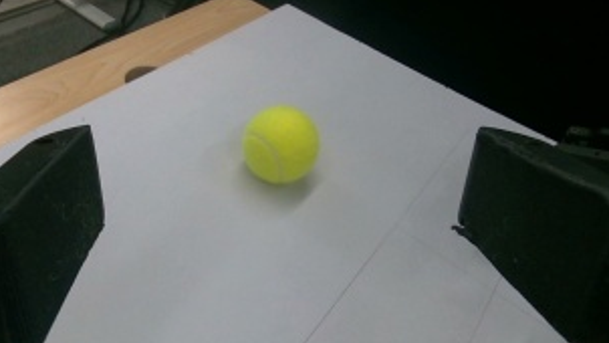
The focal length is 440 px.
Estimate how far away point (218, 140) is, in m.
0.425
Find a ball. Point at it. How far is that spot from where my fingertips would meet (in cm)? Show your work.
Where the fingertips would meet: pixel (272, 168), depth ≈ 10.8 cm
Ball: pixel (281, 146), depth ≈ 35.3 cm
Ahead = object depth − fingertip depth = 35.3 − 10.8 = 24.5 cm
Right of the fingertips ≈ 1.8 cm
Down from the fingertips ≈ -2.9 cm
Distance = √(ahead² + right² + down²) = √(24.5² + 1.8² + (-2.9)²) = 24.7 cm
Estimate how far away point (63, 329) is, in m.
0.283
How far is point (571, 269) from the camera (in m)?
0.072
